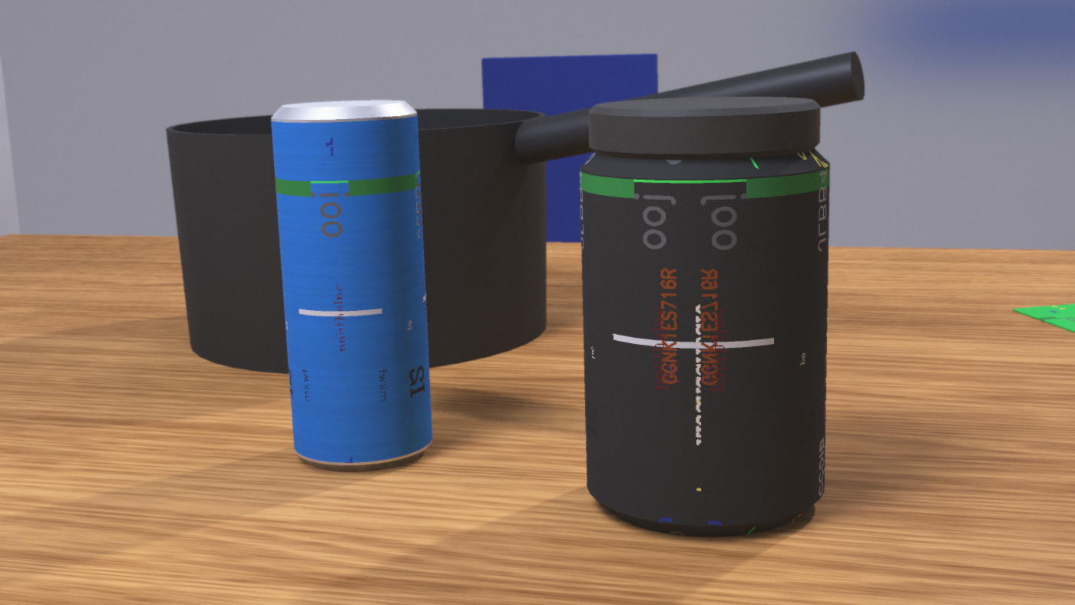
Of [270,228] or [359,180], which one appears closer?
[359,180]

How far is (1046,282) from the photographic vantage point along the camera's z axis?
31.01 inches

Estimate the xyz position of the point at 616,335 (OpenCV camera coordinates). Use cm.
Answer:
(2.5, 1.0, 40.2)

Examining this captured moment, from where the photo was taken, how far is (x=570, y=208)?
3710 mm

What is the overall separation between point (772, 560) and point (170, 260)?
2.236ft

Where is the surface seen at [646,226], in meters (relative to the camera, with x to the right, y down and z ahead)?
(0.033, -0.023, 0.387)

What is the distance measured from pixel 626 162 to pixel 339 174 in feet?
0.373

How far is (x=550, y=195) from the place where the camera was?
371.8 cm

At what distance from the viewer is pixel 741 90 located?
58.4 cm

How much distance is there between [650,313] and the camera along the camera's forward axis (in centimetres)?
39.2

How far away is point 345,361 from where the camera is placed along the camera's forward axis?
18.34 inches

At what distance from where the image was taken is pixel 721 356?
38.9cm

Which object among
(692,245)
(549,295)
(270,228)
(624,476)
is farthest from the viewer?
(549,295)

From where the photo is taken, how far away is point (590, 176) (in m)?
0.404

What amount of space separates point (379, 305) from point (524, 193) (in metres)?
0.203

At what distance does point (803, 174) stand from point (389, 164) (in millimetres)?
150

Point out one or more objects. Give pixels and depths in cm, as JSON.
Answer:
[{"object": "can", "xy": [353, 282], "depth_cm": 46.0}]

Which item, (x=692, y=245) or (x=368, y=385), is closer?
(x=692, y=245)
